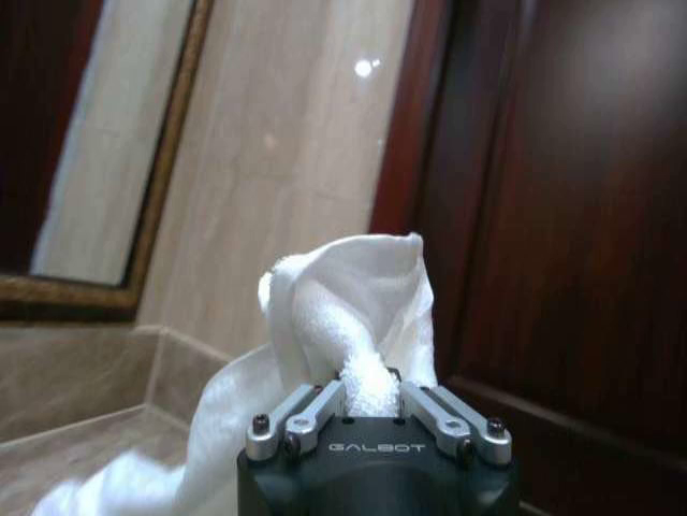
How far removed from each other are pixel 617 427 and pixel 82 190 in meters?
1.141

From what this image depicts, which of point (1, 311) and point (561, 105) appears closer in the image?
point (1, 311)

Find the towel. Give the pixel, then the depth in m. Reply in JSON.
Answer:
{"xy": [355, 312], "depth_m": 0.215}

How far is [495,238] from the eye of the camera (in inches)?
28.26

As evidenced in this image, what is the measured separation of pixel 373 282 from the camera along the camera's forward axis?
8.77 inches

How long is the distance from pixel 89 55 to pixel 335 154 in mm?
623

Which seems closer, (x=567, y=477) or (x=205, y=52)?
(x=567, y=477)

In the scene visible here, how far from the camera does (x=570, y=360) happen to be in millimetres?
666

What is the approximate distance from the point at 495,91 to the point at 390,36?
0.797 ft

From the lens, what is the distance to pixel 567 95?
2.382 feet

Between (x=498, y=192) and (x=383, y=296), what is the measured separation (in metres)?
0.592

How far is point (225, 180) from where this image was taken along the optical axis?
741 millimetres

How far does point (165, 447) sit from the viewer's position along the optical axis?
583 mm

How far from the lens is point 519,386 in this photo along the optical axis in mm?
676

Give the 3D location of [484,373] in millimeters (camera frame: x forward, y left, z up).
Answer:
(689, -267, -165)

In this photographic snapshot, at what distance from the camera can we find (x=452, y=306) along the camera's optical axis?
715 millimetres

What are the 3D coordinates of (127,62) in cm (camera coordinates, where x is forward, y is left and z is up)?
(80.6, 51.2, 34.4)
